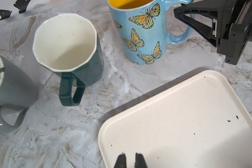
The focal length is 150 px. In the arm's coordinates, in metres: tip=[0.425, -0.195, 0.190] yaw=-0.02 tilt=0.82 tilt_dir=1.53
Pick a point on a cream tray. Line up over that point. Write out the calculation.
Cream tray: pixel (186, 123)
Going straight down, the gripper lands at: (128, 148)
Error right in the image: about 0.108 m
Error up in the image: about 0.039 m
Image right, in the arm's axes = (cos(yaw), sin(yaw)) = (cos(-0.02), sin(-0.02)) = (1.000, -0.020)
Image up, in the arm's axes = (-sin(yaw), cos(yaw)) = (0.020, 1.000)
Move = error right * image right + error up * image up = 0.108 * (1.000, -0.020) + 0.039 * (0.020, 1.000) = (0.109, 0.037) m
Target = tip + move = (0.425, -0.195) + (0.109, 0.037) = (0.534, -0.158) m
Distance to move = sqrt(0.109^2 + 0.037^2) = 0.115 m
Lined up before the move (within 0.02 m)? 0.115 >= 0.02, so no
